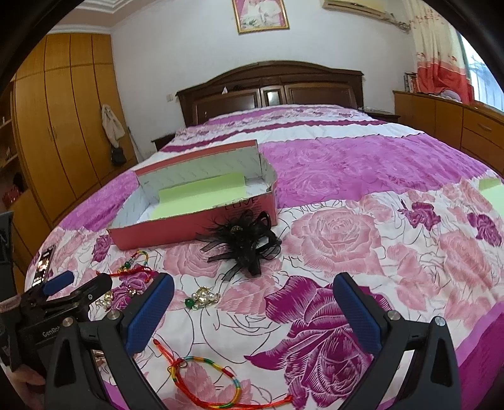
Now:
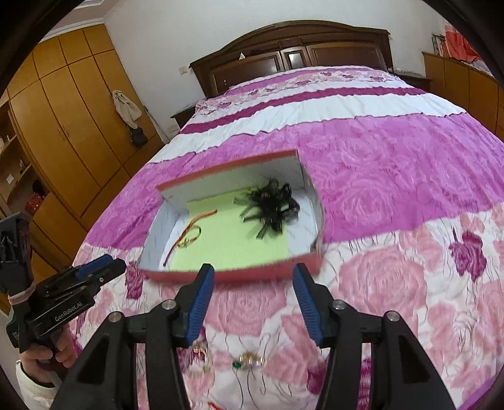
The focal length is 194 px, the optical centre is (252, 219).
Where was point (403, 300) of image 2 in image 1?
[357, 238]
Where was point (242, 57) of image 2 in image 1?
[224, 91]
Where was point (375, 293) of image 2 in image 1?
[328, 234]
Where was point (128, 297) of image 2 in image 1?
[93, 260]
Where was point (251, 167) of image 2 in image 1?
[220, 155]
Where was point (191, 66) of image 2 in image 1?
[177, 95]
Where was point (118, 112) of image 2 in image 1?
[104, 127]
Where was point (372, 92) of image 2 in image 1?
[337, 123]
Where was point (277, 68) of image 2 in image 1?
[255, 105]
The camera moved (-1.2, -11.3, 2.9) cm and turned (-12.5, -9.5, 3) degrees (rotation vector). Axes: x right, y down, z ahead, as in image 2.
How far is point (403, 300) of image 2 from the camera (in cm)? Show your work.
Same point in image 1: (357, 238)
Lens distortion: too large to triangulate
Depth by eye ≈ 14.8 cm
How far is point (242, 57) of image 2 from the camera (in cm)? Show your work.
Same point in image 1: (224, 91)
Lens distortion: too large to triangulate
Depth by eye ≈ 137.8 cm
